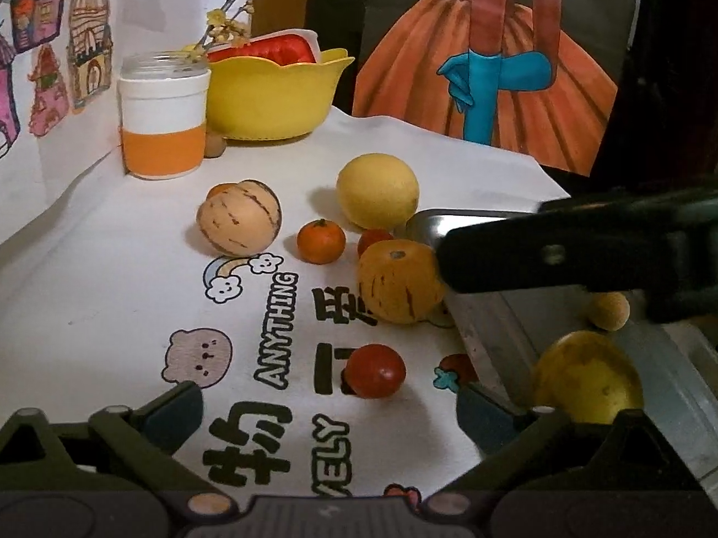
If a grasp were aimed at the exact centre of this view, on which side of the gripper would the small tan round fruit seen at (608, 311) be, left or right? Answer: Right
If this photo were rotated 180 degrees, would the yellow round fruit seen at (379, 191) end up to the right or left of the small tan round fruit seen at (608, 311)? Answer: Right
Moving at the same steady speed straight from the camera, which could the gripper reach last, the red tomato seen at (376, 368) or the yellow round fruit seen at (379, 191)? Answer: The yellow round fruit
